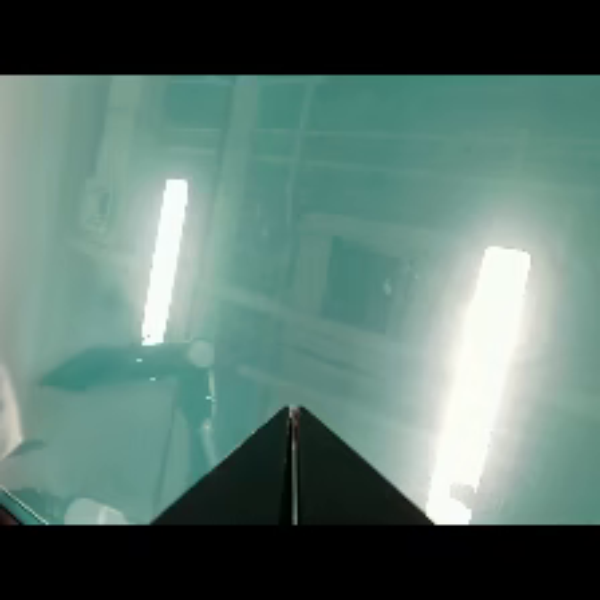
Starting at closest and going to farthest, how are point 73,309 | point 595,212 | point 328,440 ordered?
point 328,440, point 595,212, point 73,309

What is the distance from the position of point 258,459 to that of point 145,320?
42.6 cm

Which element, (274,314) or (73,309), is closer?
(274,314)

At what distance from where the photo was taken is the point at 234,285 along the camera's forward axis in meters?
0.475

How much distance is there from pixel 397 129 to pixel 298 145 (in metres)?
0.076

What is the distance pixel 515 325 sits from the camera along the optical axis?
0.339 meters

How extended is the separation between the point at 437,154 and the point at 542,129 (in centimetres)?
5.9

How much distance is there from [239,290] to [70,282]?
0.229 metres

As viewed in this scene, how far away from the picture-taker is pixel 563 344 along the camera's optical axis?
32.3 centimetres

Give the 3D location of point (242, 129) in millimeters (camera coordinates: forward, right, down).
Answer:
(462, -14, -153)

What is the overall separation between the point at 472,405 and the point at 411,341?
5.3cm

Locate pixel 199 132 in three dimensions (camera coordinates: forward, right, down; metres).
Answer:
(0.490, -0.049, -0.160)

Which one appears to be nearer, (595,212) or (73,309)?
(595,212)

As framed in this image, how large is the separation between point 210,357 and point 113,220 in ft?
0.568

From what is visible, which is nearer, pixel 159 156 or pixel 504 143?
pixel 504 143

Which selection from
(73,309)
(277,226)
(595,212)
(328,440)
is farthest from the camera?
(73,309)

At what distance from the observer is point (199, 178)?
0.494 meters

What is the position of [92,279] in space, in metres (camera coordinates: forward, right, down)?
(0.594, -0.163, -0.052)

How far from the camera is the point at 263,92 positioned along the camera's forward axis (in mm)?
446

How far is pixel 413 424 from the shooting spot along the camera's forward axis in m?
0.379

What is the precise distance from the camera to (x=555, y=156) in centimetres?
32.4

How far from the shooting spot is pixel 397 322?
0.385 metres

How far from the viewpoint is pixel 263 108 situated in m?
0.447
